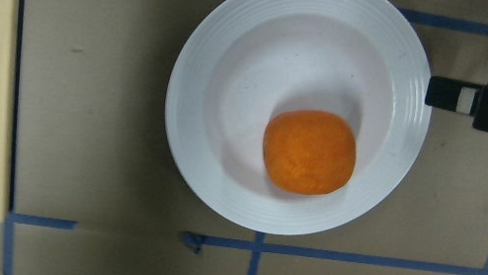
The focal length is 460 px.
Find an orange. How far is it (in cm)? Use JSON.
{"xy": [308, 144], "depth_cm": 36.3}
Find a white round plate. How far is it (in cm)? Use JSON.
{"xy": [301, 41], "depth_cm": 38.2}
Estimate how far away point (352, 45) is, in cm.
37.8
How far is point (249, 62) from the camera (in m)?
0.385
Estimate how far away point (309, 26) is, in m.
0.369
